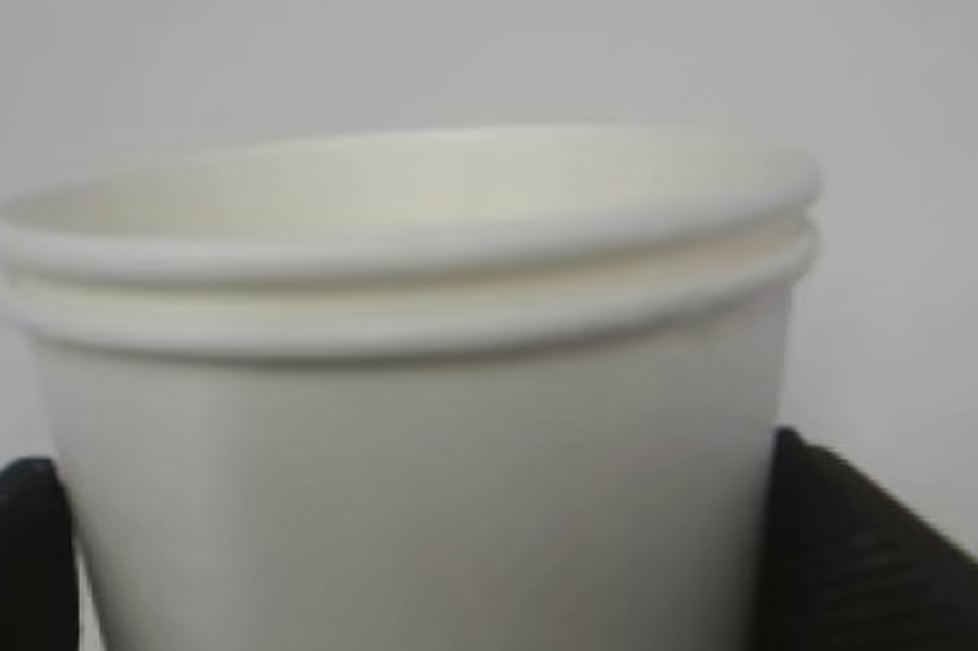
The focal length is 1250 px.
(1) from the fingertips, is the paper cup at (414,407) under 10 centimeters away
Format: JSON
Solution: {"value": true}
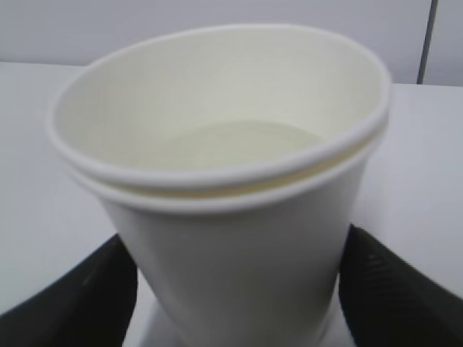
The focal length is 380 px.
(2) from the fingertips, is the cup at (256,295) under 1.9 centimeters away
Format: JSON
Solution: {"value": false}
